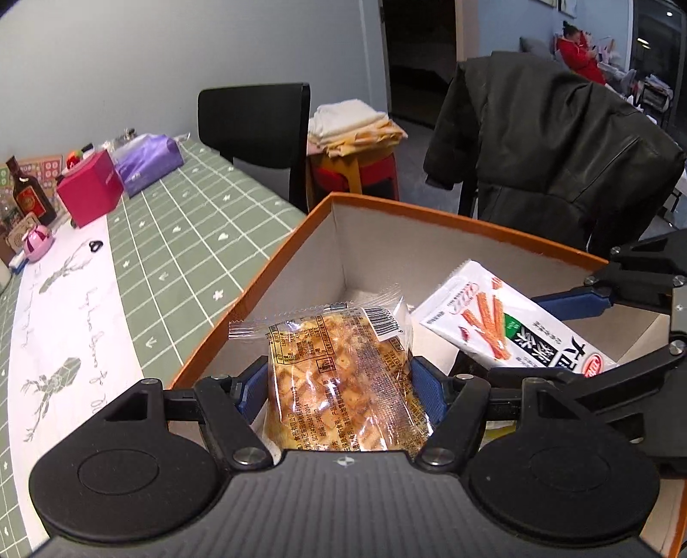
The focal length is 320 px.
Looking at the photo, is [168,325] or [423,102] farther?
[423,102]

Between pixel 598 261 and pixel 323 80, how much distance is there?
1.194m

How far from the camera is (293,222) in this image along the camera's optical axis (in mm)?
417

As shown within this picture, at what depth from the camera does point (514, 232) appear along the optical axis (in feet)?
0.637

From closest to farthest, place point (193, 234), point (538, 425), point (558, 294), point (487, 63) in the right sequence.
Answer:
point (538, 425) → point (558, 294) → point (193, 234) → point (487, 63)

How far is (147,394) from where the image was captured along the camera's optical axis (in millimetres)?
79

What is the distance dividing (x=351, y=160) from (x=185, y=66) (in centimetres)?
61.0

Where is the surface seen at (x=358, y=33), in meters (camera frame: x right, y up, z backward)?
(0.051, 1.016, -0.989)

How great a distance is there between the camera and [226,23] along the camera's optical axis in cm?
69.0

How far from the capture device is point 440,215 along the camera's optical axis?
0.704 feet

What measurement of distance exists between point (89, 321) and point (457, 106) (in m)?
0.788

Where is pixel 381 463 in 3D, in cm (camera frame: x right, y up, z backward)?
(0.7, -3.7, -5.9)

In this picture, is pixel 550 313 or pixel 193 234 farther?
pixel 193 234

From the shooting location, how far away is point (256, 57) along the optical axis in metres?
0.833

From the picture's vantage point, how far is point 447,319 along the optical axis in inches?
7.20

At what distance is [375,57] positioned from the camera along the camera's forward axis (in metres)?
1.100

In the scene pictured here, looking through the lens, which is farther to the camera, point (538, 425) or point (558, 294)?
point (558, 294)

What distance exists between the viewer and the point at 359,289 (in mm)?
325

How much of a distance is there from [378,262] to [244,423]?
0.223m

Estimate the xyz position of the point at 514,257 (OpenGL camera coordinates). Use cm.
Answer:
(12.1, 2.1, -20.8)

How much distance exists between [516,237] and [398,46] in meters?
2.882

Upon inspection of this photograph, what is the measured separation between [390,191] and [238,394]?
105.8 cm

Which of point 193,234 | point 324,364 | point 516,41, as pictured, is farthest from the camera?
point 516,41
